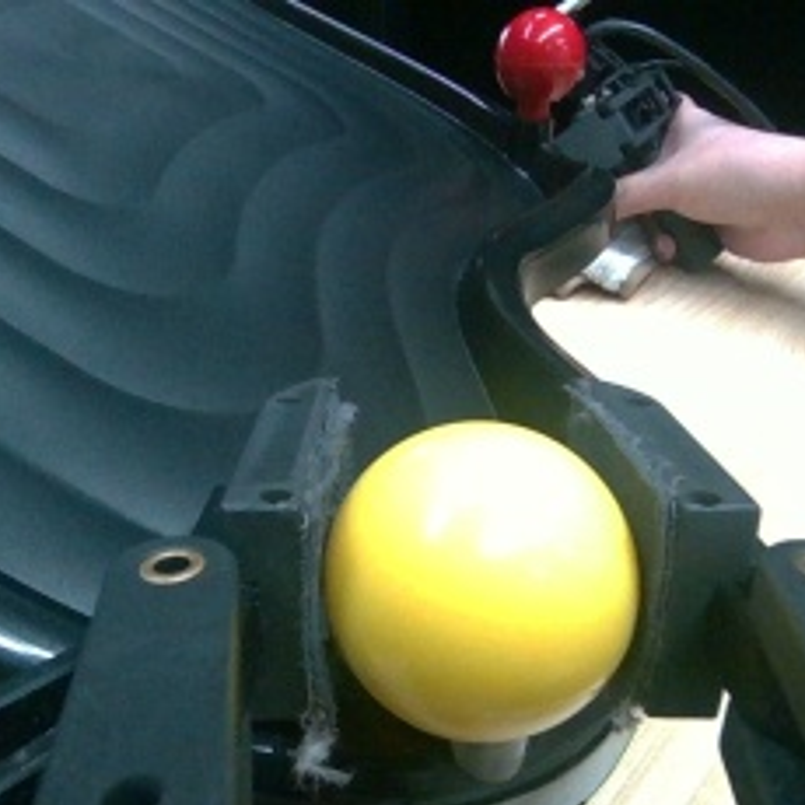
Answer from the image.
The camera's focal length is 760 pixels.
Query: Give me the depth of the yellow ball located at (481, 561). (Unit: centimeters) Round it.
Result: Approx. 8 cm
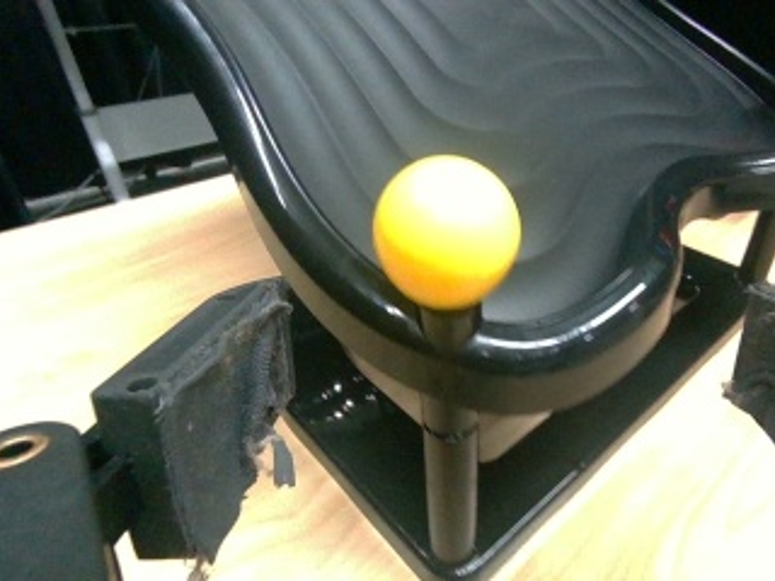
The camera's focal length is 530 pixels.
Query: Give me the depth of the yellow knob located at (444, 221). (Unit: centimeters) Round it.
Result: Approx. 10 cm
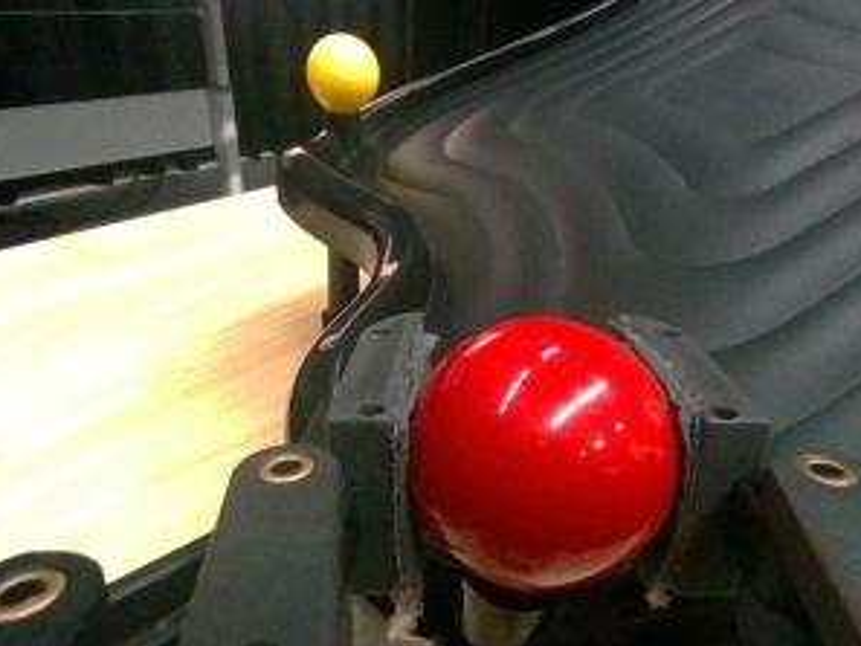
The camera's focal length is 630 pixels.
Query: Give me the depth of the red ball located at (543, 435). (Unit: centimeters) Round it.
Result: Approx. 7 cm
